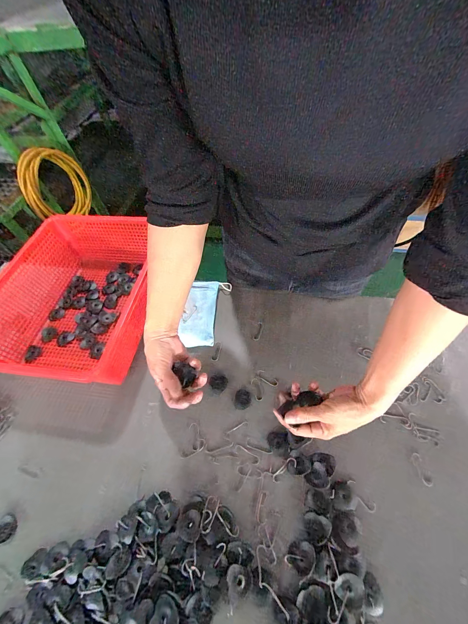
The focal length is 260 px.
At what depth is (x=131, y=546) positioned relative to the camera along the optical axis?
0.359 metres

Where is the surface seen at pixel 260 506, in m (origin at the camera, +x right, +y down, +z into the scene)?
(0.039, 0.286, 0.379)

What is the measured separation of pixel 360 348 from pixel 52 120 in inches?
71.27

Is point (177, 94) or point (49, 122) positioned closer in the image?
point (177, 94)

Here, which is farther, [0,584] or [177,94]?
[0,584]

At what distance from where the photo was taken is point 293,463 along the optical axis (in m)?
0.403

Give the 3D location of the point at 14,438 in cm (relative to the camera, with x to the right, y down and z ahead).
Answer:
(-39.4, 22.8, 46.4)

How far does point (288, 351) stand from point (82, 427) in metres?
0.402

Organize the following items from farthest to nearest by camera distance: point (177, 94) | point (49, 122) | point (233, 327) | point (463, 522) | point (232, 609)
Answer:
point (49, 122), point (233, 327), point (463, 522), point (232, 609), point (177, 94)

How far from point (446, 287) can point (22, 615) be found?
25.67 inches

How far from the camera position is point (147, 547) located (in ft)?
1.172

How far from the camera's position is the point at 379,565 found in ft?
1.105

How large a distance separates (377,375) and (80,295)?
656 millimetres

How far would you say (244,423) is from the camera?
0.446 m

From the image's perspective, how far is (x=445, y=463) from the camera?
0.390 meters

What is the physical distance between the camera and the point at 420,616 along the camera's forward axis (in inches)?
12.22

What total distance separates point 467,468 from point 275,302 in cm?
40.6

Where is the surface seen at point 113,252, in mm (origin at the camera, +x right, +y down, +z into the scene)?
(-356, -175, 763)

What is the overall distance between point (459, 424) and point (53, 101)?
2095mm

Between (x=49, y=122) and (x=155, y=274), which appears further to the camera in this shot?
(x=49, y=122)

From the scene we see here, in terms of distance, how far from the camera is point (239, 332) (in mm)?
552

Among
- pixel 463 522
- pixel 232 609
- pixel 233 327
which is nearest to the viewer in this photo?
pixel 232 609

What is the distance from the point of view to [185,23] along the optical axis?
240mm
